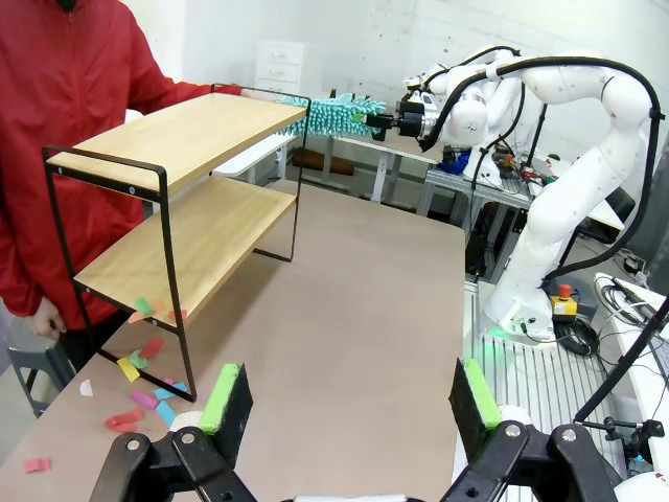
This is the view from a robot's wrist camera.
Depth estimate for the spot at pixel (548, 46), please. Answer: 105.4 inches
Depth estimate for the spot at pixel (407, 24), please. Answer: 115.4 inches
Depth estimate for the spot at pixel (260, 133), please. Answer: 19.3 inches
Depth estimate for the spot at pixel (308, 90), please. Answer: 83.2 inches
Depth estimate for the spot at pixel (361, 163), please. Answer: 144.6 inches
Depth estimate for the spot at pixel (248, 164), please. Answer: 49.1 inches
